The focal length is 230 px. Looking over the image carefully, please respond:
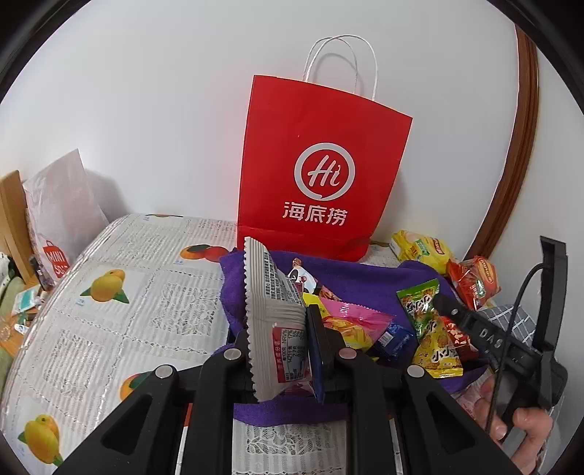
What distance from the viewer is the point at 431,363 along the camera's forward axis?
0.199m

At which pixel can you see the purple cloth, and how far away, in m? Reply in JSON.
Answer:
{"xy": [365, 280], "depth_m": 0.333}

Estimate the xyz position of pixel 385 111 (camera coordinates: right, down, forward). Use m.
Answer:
(0.129, -0.190, 0.236)

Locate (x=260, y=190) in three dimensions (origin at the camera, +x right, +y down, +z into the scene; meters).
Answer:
(-0.039, -0.088, 0.301)

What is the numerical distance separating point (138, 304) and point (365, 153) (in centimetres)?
35.6

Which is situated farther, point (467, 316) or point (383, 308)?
point (383, 308)

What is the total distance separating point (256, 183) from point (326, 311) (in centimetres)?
19.0

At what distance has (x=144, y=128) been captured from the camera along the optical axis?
1.030 ft

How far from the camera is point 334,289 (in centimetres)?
31.7

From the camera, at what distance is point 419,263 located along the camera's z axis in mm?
363

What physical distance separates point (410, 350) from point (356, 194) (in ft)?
0.756

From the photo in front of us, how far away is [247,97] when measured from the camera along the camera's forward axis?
0.311 meters

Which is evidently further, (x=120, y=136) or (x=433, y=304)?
(x=120, y=136)

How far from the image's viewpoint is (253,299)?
79mm

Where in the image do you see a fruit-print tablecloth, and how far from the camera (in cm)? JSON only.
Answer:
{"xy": [120, 292], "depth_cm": 23.6}

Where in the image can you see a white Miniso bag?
(55, 233)

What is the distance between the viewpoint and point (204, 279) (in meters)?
0.296

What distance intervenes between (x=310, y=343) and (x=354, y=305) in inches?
5.62

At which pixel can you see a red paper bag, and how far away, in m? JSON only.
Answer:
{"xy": [317, 168], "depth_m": 0.283}

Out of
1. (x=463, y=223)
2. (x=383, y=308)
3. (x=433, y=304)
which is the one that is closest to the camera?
(x=433, y=304)

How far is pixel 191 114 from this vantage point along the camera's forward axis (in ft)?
1.041

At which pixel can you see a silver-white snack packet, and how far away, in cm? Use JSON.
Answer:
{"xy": [272, 314], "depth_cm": 8.4}
